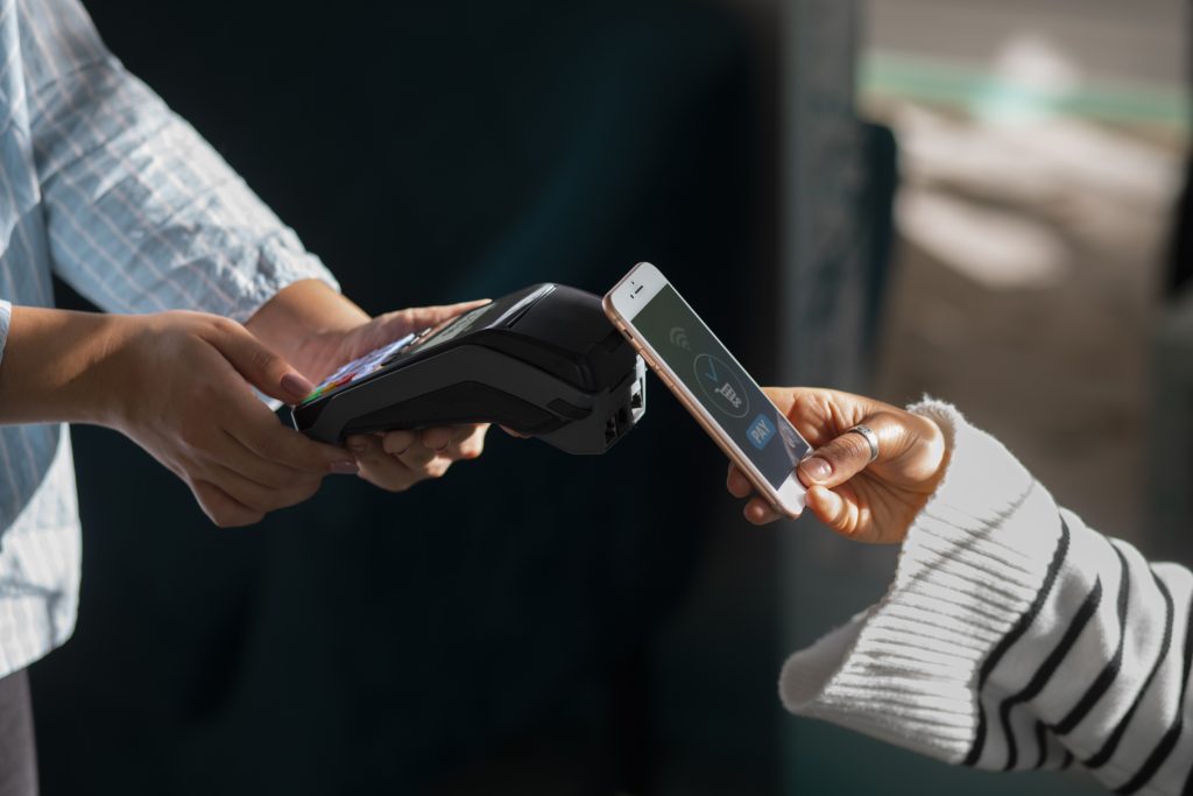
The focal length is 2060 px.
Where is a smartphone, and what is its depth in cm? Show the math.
Pixel: (710, 385)
Endpoints: (625, 277), (803, 506)
Span in pixels = sqrt((803 - 625)^2 + (506 - 277)^2) = 290 px
Physical span ≈ 13.5 cm
Distance from the camera = focal length * physical span / span in pixels = 2060 * 13.5 / 290 = 95.9 cm
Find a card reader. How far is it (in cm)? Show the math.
Pixel: (495, 377)
Endpoints: (295, 407), (641, 361)
Span in pixels = sqrt((641 - 295)^2 + (407 - 361)^2) = 349 px
Physical span ≈ 16.7 cm
Distance from the camera = focal length * physical span / span in pixels = 2060 * 16.7 / 349 = 98.6 cm
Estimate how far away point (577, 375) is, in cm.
95.5
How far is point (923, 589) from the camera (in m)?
1.046
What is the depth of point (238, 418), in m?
0.997
